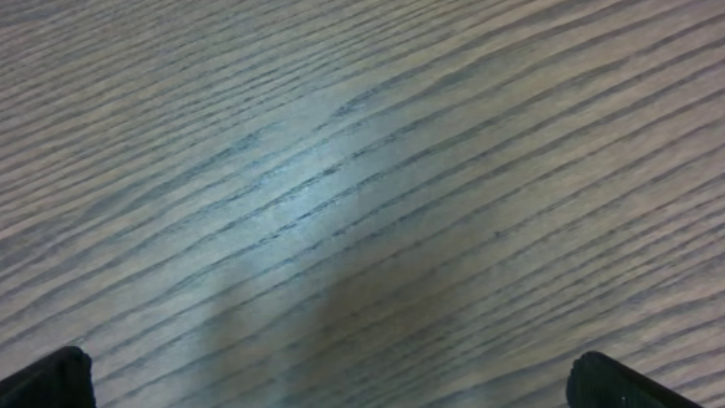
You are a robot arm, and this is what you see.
What depth does the camera see the surface at (366,28) at? Roughly is fine. Tell me briefly. Answer: 192 mm or so.
From where this photo was taken, how far away is the surface at (68,74)? Roughly is fine. Tell me briefly. Answer: About 186 mm.
Could you estimate how far the surface at (326,30) is from the camera? Roughly is fine. Tell me briefly. Answer: I'd estimate 191 mm.
Distance of the surface at (433,354) relative to the surface at (451,374)? Roughly is fine. Tell me briefly. Answer: The distance is about 10 mm.
